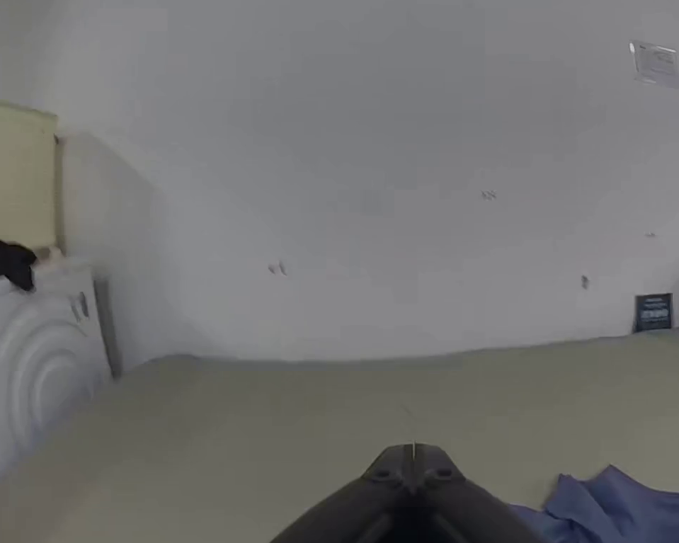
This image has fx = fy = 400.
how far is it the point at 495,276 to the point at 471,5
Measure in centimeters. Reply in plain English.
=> The distance from the point at 495,276 to the point at 471,5 is 87.3 centimeters.
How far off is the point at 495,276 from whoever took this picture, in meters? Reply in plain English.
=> The distance between the lens and the point at 495,276 is 1.153 meters.
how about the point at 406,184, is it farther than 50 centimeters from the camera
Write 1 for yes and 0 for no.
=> 1
